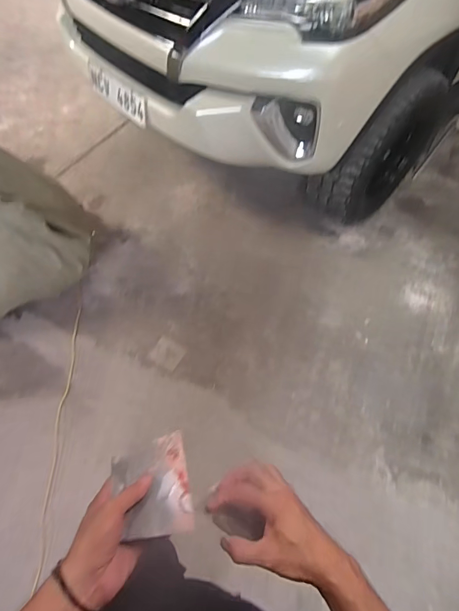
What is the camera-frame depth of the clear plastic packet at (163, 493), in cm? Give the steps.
Opposite edges: (153, 440), (170, 535)
True size across the line of sight ≈ 12.1 cm
Apparent size = √((170 - 153)² + (535 - 440)²) = 97 px
Focal length ≈ 390 px
Distance from the camera = focal length · true size / apparent size = 390 · 12.1 / 97 = 48.6 cm
